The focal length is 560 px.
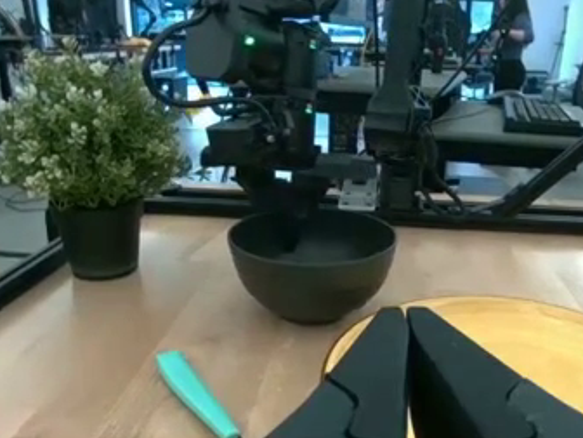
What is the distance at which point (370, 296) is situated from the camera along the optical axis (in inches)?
18.86

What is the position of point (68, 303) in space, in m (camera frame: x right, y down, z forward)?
(-0.203, 0.078, 0.540)

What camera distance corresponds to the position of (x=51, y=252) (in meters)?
0.617

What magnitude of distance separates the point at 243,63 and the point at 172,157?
134mm

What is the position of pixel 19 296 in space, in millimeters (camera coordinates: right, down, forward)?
(-253, 73, 557)

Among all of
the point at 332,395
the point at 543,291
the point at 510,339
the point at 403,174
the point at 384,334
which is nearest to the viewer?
the point at 332,395

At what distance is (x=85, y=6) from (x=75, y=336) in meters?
4.433

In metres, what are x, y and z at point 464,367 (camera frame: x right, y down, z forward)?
(0.024, 0.020, 0.075)

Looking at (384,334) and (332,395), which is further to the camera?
(384,334)

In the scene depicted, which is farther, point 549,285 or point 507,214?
point 507,214

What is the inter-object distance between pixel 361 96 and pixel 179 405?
2.758 ft

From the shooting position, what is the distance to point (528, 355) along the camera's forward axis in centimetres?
42.2

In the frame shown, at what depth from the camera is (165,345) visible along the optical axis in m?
0.468

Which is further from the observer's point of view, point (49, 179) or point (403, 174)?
point (403, 174)

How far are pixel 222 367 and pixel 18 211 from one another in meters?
3.498

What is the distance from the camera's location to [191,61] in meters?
0.483

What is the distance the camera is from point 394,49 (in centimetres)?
66.0

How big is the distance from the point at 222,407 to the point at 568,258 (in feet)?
1.512

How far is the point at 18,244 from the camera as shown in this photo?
9.987 ft

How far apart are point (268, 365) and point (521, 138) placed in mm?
801

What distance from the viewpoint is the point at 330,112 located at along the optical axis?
1151mm

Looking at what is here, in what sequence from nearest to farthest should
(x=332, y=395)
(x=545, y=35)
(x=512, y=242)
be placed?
(x=332, y=395)
(x=512, y=242)
(x=545, y=35)

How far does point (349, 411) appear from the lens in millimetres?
64
